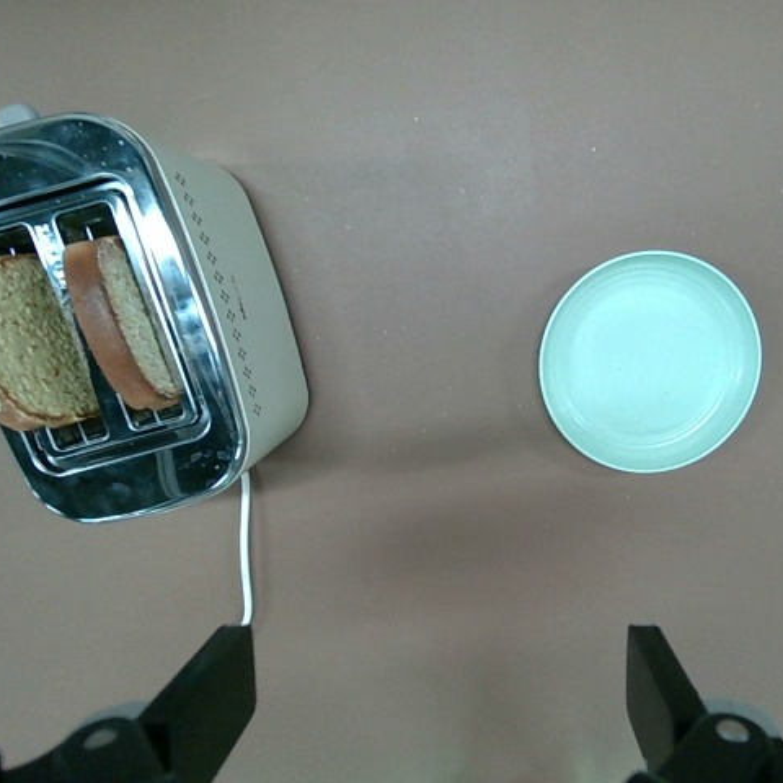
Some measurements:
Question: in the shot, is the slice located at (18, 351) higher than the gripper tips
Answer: yes

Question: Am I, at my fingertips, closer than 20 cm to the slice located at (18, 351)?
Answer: no

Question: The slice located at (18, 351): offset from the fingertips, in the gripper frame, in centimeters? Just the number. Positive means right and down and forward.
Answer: [-26.7, -7.2, 21.5]

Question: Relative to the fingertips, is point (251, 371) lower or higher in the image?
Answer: higher

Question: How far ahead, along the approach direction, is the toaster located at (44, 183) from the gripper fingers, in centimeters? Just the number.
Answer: 22.4

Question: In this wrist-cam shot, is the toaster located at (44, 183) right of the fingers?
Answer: no

